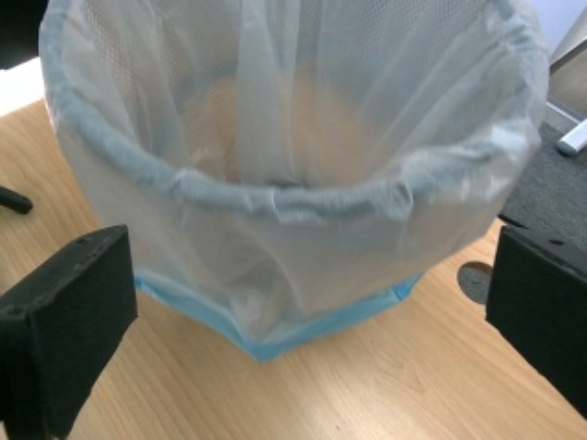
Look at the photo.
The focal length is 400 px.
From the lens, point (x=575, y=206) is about 124 centimeters away.
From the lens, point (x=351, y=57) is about 31 centimeters away.
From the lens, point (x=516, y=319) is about 9 centimeters away.
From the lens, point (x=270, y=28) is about 29 centimeters away.
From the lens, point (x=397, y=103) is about 29 centimeters away.
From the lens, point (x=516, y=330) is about 9 centimeters away.
